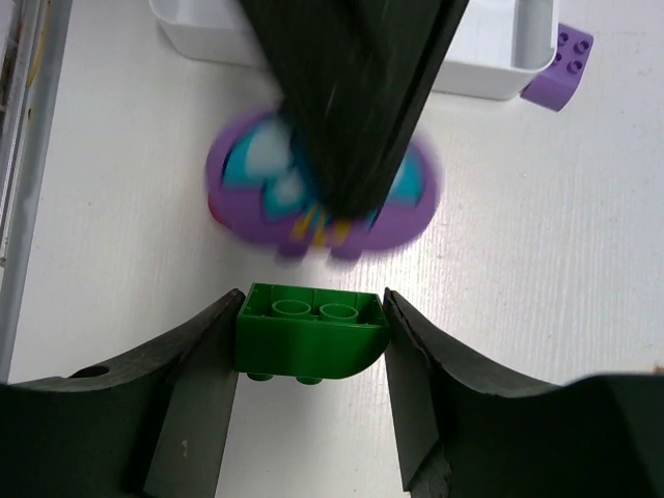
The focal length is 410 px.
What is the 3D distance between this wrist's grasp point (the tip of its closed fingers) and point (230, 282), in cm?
15.5

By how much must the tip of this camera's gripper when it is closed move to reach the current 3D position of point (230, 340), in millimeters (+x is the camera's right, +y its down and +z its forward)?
(-25, 10, -25)

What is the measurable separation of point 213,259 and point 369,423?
0.161m

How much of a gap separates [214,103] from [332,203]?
0.767 ft

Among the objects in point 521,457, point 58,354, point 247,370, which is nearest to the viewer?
point 521,457

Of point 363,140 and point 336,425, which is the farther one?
point 336,425

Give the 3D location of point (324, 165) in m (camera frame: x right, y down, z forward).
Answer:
(-0.002, -0.022, 0.101)

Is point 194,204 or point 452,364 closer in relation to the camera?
point 452,364

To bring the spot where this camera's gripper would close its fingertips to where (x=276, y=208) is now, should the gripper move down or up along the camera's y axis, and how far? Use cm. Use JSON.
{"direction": "up", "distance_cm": 3.0}

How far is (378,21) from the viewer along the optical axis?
0.087 metres

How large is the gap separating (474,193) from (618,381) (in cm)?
28.5

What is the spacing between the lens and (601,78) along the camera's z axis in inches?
12.28

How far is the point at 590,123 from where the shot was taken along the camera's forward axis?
1.013 feet

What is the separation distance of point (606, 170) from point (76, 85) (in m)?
0.403

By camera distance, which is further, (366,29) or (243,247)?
(243,247)

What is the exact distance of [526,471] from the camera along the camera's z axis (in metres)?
0.048

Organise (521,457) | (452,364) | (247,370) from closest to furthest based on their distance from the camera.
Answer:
(521,457) < (452,364) < (247,370)

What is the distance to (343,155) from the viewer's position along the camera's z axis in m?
0.100

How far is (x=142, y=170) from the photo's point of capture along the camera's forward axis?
293 millimetres

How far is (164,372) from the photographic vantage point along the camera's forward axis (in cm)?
7.9

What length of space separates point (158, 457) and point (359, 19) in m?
0.097

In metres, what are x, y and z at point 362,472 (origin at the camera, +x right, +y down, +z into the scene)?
(0.021, 0.153, 0.284)

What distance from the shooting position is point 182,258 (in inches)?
11.39

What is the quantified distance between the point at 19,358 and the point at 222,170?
26.8 centimetres

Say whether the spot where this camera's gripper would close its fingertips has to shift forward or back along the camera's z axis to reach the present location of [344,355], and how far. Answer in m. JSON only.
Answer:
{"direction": "back", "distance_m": 0.025}

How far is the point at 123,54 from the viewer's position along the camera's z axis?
0.981 ft

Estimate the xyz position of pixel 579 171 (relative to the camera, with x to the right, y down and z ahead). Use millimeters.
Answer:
(188, -63, 306)
